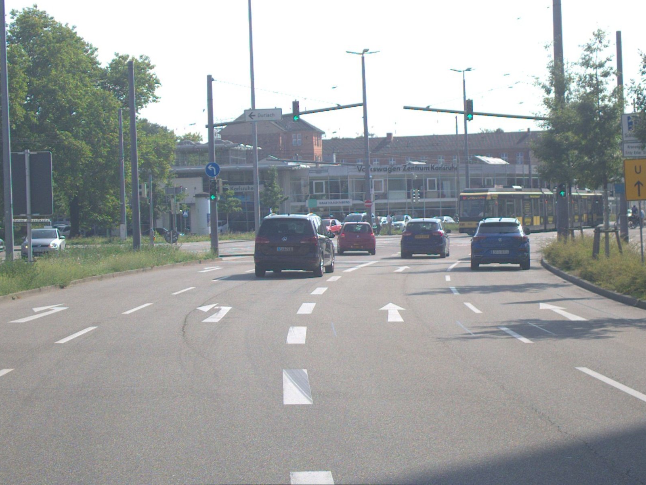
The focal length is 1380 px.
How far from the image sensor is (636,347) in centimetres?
1714

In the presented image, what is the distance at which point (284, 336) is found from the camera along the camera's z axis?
19.0m

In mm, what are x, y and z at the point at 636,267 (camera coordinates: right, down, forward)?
(6863, 548, 30487)

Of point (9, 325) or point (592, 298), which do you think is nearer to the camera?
point (9, 325)

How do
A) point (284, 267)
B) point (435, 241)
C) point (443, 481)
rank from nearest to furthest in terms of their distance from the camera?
point (443, 481) → point (284, 267) → point (435, 241)

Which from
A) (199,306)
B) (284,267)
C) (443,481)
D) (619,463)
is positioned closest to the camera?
(443,481)

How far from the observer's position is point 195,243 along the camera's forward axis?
171 feet

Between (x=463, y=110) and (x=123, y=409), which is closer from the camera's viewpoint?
(x=123, y=409)

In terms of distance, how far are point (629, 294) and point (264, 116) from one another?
29.5 m

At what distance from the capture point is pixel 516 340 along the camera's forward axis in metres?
17.8

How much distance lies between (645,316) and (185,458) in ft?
48.4

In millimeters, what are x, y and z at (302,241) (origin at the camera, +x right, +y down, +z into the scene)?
(-550, -25, 37155)

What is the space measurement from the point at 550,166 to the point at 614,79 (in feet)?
36.3

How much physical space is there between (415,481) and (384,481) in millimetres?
185

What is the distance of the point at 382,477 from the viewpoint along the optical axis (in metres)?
8.46

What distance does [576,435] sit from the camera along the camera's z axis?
10162 mm

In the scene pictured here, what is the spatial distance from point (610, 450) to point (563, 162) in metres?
38.6

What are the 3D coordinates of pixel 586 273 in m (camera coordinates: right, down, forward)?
(6.74, 0.79, 35.49)

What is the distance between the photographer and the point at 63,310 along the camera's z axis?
24.1m

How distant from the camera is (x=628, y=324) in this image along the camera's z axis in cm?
2072

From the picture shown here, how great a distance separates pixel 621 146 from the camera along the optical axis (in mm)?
34913

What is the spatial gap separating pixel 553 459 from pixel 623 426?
5.22ft

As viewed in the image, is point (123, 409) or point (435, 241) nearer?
point (123, 409)
